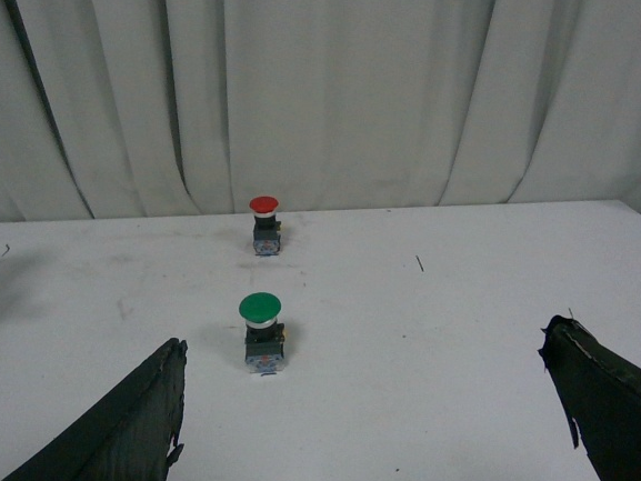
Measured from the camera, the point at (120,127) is 61.1 cm away.
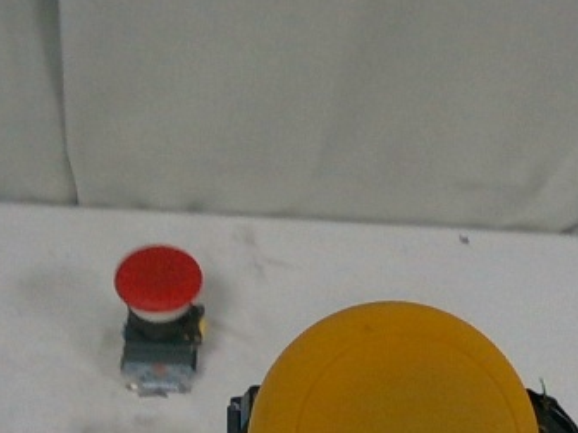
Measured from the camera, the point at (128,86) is 34.5 cm away.
